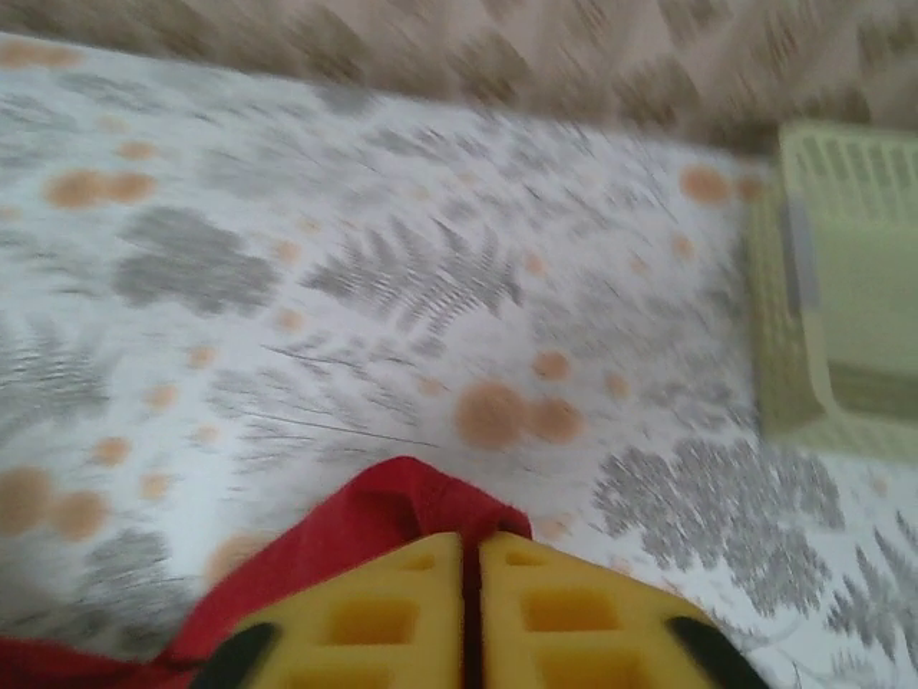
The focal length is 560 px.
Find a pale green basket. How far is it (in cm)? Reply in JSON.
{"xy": [834, 228], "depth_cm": 43.0}
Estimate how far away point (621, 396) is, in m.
0.373
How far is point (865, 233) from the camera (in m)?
0.429
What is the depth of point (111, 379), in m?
0.366
